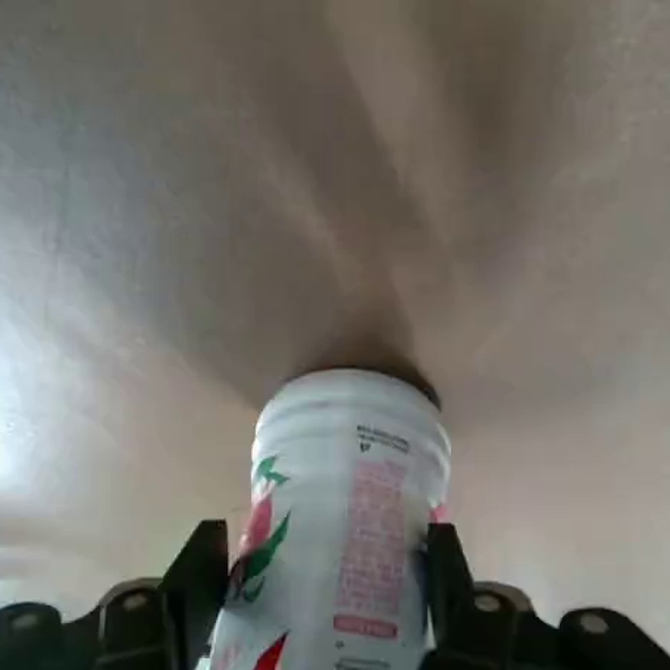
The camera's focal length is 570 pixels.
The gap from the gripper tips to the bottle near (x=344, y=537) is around 25 mm.
